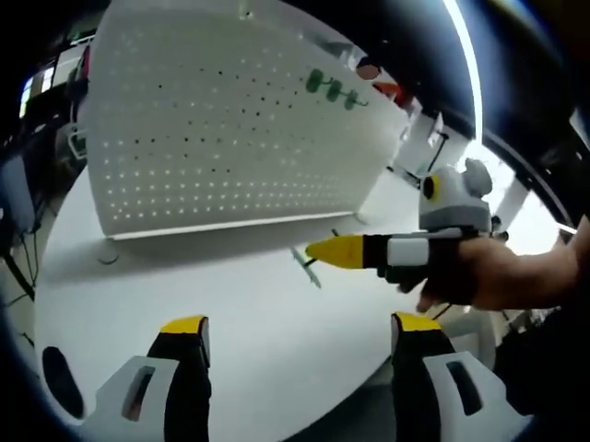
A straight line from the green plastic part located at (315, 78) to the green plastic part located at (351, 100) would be 11 centimetres long.
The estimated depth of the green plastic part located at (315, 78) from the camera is 26 centimetres.
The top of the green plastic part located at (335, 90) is 33 centimetres above the tabletop.
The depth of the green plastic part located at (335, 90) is 30 centimetres.
